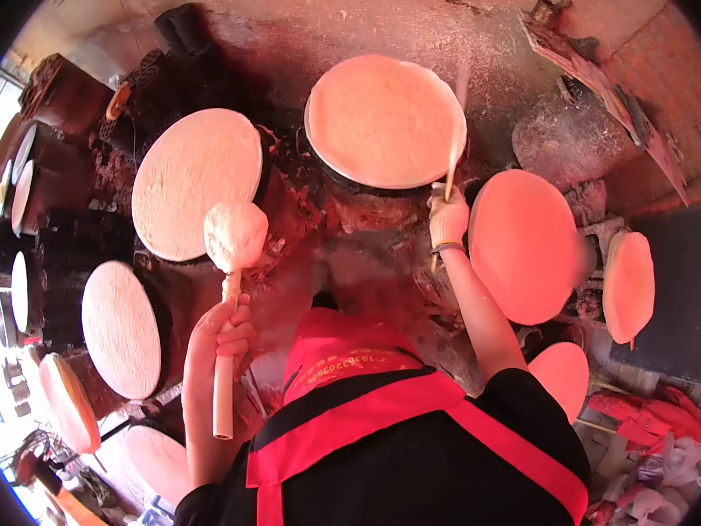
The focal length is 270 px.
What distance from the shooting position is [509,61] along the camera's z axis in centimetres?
67.1

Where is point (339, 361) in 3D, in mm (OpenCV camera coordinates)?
(-19, 168, 441)

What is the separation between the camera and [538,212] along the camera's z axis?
1.697 ft

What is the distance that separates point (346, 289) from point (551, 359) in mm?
986

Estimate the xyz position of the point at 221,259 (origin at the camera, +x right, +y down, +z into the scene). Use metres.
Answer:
(-0.190, -0.005, 0.365)

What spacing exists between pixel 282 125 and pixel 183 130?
992 millimetres

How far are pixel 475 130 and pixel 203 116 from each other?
1.26 m

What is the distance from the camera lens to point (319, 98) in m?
0.54

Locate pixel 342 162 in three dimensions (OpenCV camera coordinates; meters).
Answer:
(-0.017, -0.210, 0.532)

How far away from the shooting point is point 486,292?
404 millimetres

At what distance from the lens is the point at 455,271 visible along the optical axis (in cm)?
42.5

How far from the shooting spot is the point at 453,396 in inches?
9.04

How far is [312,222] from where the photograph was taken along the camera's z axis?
103.1cm

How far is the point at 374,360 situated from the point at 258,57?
1.38 metres

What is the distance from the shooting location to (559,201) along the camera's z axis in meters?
0.54

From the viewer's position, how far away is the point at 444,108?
53.7 cm
